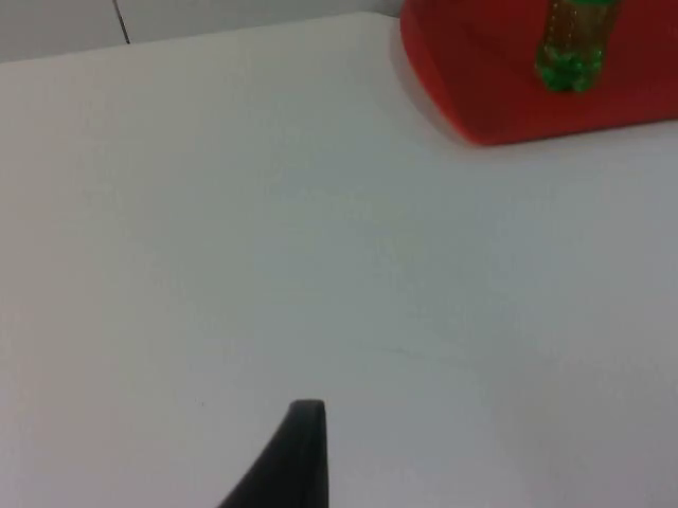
**Of pixel column 208, row 131 and pixel column 300, row 400, which has the smaller depth?
A: pixel column 208, row 131
B: pixel column 300, row 400**
B

**Could you figure out which of pixel column 290, row 159 and pixel column 637, row 300 is farther away?
A: pixel column 290, row 159
B: pixel column 637, row 300**
A

**Ranking pixel column 632, row 411 and pixel column 458, row 286 by distance from the camera, which comes out farther?
A: pixel column 458, row 286
B: pixel column 632, row 411**
A

**What depth would a depth sensor at the camera report for pixel column 574, row 32?
A: 12.7 inches
B: 22.9 inches
C: 3.9 inches
D: 7.0 inches**
B

